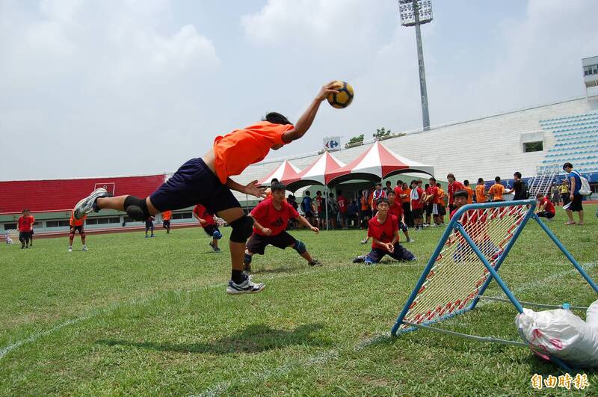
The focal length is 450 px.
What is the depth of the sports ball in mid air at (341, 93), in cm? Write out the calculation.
Opposite edges: (350, 84), (332, 107)
Physical span ≈ 27.1 cm
Apparent span = √((350 − 332)² + (107 − 84)²) = 29 px
Depth = focal length × physical span ÷ apparent span = 450 × 27.1 ÷ 29 = 420.5 cm
